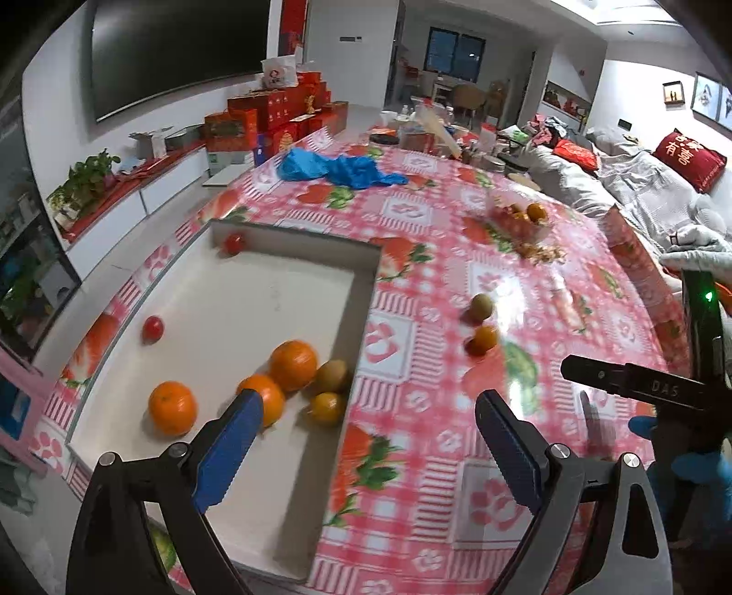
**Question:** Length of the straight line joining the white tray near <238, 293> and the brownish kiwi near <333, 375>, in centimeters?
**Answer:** 14.0 centimeters

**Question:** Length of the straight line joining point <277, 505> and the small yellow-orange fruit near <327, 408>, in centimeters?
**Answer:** 7.9 centimeters

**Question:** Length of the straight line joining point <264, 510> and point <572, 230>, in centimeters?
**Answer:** 69.4 centimeters

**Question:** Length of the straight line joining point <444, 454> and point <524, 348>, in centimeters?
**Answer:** 14.6 centimeters

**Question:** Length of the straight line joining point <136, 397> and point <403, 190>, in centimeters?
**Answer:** 48.1 centimeters

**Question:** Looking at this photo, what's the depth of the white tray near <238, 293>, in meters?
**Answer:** 0.262 meters

